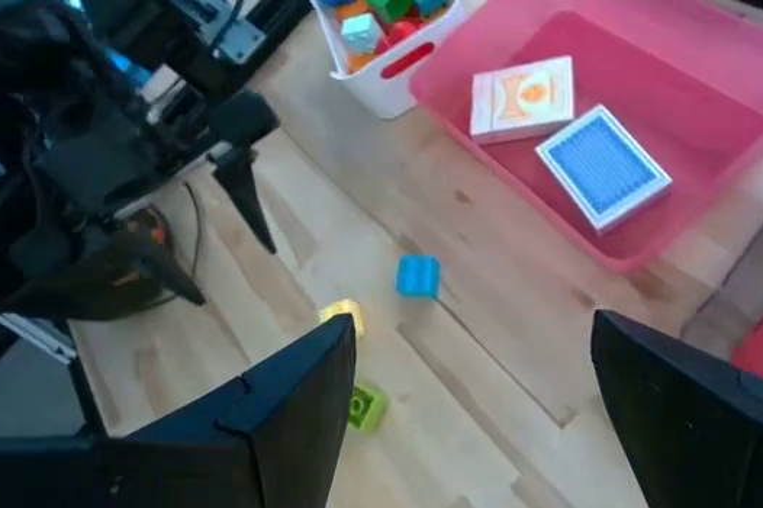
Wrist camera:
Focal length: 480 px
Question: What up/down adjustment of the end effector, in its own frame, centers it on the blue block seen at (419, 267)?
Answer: down: 9.6 cm

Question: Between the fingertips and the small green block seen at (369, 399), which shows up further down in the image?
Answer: the small green block seen at (369, 399)

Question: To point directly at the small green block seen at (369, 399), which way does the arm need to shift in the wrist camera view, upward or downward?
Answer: down

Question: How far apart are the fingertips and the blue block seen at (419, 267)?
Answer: 29.9 cm

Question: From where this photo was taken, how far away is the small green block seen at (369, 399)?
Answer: 39.1 cm

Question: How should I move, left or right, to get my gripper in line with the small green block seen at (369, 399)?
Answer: left

